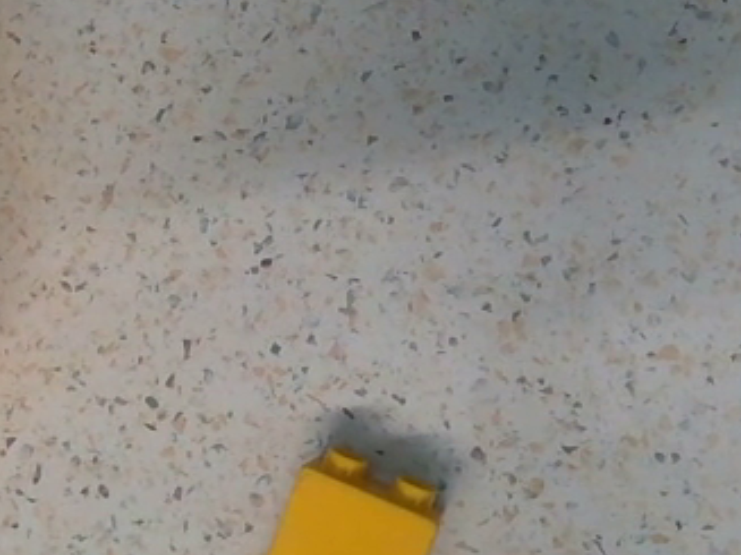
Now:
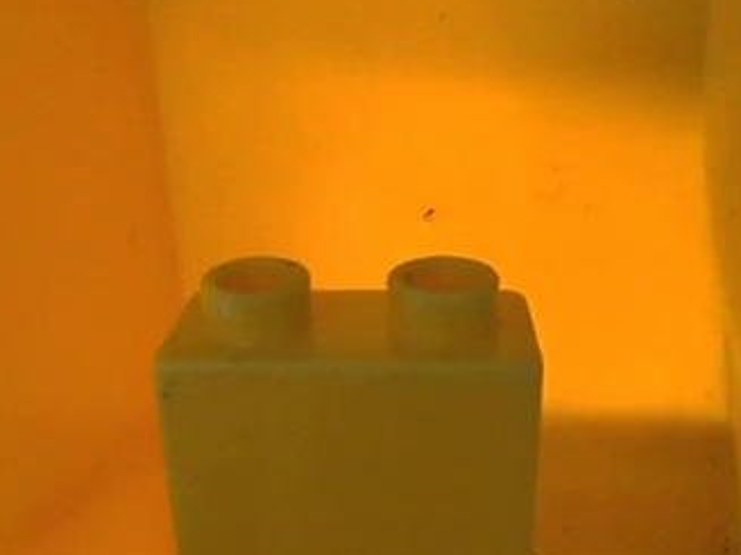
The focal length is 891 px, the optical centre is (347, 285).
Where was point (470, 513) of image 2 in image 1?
out of view
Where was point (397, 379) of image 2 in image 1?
out of view
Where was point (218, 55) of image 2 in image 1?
out of view
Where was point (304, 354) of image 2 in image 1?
out of view
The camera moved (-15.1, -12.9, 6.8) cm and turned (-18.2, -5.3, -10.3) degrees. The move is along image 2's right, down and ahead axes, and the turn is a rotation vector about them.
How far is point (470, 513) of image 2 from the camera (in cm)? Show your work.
In image 1: out of view, so can't triangulate
Depth ≈ 7.9 cm
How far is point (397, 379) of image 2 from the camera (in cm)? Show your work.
In image 1: out of view, so can't triangulate
Depth ≈ 7.5 cm
